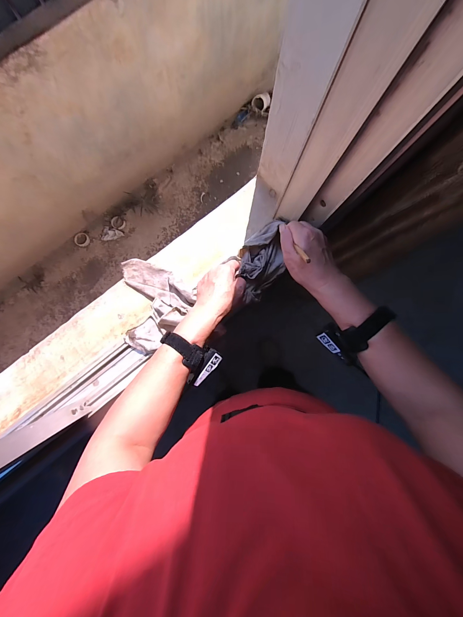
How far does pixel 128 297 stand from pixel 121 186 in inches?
47.18

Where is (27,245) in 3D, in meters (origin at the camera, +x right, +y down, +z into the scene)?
(-1.111, -0.343, 1.356)

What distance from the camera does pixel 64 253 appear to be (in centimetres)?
151.9

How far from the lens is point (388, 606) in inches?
5.03

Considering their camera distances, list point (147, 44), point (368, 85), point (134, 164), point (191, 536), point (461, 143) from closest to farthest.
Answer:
point (191, 536) → point (368, 85) → point (461, 143) → point (147, 44) → point (134, 164)

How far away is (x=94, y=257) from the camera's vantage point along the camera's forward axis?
4.963ft

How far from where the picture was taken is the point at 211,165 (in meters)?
1.617

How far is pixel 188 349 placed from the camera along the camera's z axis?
37.0 centimetres

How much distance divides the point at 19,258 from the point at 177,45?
4.244 ft

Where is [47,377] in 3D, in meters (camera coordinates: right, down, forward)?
(-0.393, 0.147, 0.532)

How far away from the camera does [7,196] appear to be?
1.085m

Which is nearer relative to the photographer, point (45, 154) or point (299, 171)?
point (299, 171)

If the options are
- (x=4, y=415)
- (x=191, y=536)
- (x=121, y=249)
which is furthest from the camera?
(x=121, y=249)

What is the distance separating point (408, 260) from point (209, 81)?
1.528m

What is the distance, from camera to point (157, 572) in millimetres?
149

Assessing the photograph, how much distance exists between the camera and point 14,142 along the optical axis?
92.2 centimetres

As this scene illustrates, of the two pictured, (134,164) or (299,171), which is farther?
(134,164)

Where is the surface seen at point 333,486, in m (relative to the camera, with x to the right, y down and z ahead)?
(0.074, 0.130, 0.182)

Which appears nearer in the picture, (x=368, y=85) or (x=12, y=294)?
(x=368, y=85)

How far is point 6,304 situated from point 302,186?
182.1 centimetres

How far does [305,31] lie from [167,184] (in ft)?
4.809

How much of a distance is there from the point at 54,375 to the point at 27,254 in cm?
123.1

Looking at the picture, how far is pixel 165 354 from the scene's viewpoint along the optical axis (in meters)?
0.362
